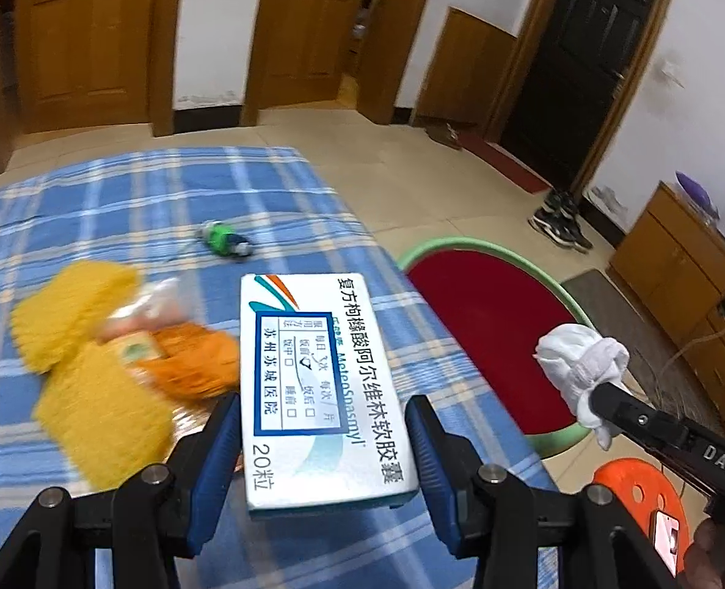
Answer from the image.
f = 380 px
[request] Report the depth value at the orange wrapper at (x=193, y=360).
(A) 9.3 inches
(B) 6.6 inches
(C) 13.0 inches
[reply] (B)
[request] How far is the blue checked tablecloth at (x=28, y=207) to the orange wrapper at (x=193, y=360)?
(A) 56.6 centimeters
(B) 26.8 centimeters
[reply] (B)
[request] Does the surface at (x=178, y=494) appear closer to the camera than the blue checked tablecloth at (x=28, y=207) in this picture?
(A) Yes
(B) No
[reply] (A)
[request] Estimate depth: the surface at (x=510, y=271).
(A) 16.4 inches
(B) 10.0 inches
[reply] (A)
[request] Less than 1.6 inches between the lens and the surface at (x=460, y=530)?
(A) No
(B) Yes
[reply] (A)
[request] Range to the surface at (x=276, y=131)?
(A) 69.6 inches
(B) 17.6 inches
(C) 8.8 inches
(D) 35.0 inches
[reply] (A)
